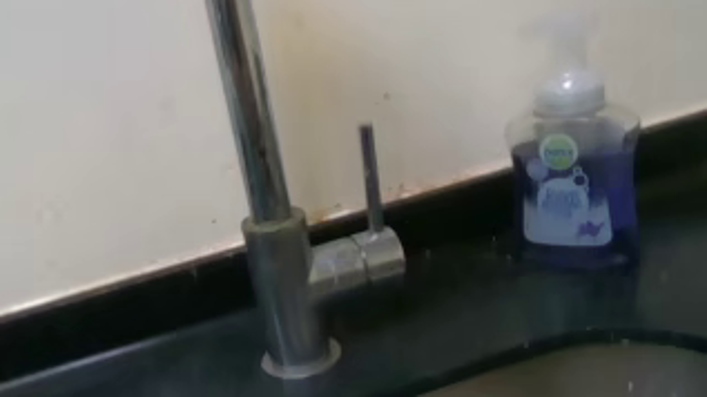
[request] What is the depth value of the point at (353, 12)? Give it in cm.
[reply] 52.2 centimeters.
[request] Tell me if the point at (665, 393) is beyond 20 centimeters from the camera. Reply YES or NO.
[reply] YES.
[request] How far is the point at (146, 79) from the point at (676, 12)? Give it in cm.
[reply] 41.5 centimeters.
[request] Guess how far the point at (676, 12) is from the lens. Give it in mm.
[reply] 622 millimeters.
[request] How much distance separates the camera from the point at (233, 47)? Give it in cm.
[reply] 39.1 centimeters.
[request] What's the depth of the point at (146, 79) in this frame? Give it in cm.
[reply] 46.2 centimeters.
